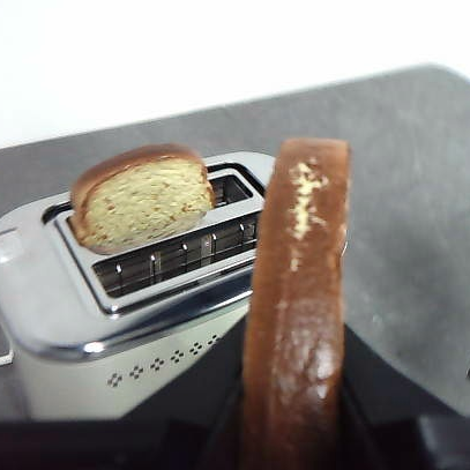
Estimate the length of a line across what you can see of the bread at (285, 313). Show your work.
Real size ≈ 1.6 cm
Edges: (249, 312), (342, 315)
Apparent size = √((342 - 249)² + (315 - 312)²) = 93 px
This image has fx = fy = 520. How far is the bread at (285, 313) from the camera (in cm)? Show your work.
Depth = focal length × real size / apparent size = 520 × 1.6 / 93 = 8.9 cm
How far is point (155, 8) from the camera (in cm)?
73.4
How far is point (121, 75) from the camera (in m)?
0.767
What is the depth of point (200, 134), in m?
0.840
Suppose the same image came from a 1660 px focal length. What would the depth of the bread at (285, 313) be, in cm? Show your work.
Depth = focal length × real size / apparent size = 1660 × 1.6 / 93 = 28.6 cm
